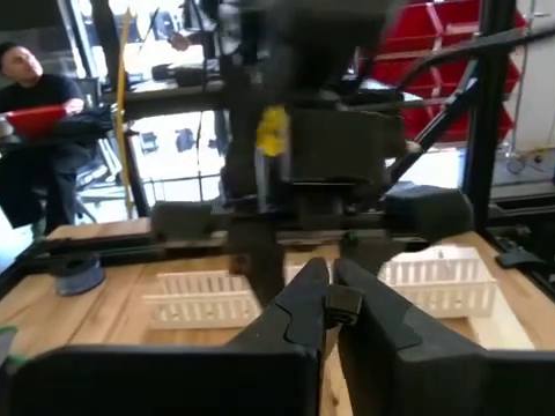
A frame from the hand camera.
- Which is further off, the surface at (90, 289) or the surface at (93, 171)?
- the surface at (93, 171)
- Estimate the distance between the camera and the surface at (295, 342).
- 6.0 cm
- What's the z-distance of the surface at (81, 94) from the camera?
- 226.0 cm
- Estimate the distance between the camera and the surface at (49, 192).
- 221.4 cm
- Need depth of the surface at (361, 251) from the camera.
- 20.9 cm
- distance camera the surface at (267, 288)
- 20.6 cm
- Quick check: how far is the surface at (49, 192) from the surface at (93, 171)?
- 30.2 cm
